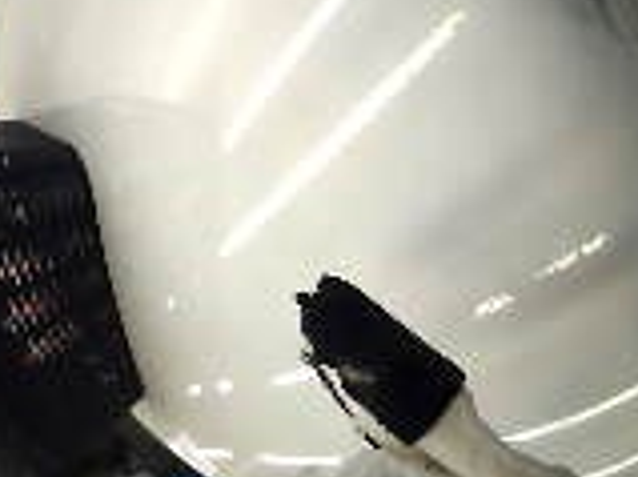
Between the spot at pixel (150, 210) and the spot at pixel (519, 286), the one that comes first in depth is the spot at pixel (519, 286).
Of the spot at pixel (134, 62) and the spot at pixel (110, 238), nearest the camera position is the spot at pixel (134, 62).
From where the picture was taken, the spot at pixel (158, 14) is about 0.10 m away.
Looking at the spot at pixel (130, 390) and the spot at pixel (383, 126), the one further back is the spot at pixel (130, 390).
Straight-line distance, the spot at pixel (110, 238) to the spot at pixel (130, 390): 0.20 m.
